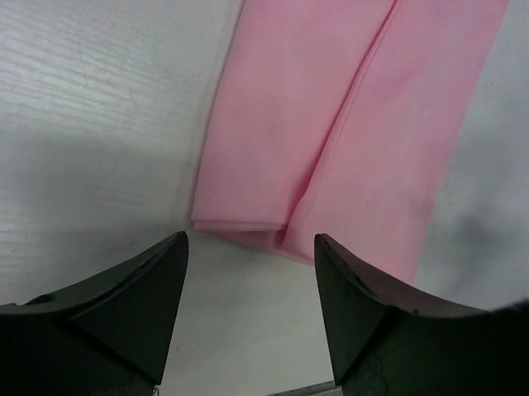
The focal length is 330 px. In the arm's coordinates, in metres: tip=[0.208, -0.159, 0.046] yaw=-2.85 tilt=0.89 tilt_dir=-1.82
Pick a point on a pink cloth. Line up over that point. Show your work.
Pink cloth: pixel (344, 95)
Where the gripper would land: (224, 226)
Gap right in the picture: about 0.082 m
Gap up in the picture: about 0.075 m
Picture right, in the arm's axes = (cos(yaw), sin(yaw)) = (cos(-2.85), sin(-2.85)) = (-0.958, -0.287)
Picture up, in the arm's axes = (-sin(yaw), cos(yaw)) = (0.287, -0.958)
Move = gap right * picture right + gap up * picture up = 0.082 * (-0.958, -0.287) + 0.075 * (0.287, -0.958) = (-0.057, -0.095) m
Target = tip + move = (0.208, -0.159) + (-0.057, -0.095) = (0.151, -0.254) m
Length of the move = sqrt((-0.057)^2 + (-0.095)^2) = 0.111 m
Lined up to begin with (within 0.02 m)? 0.111 >= 0.02, so no
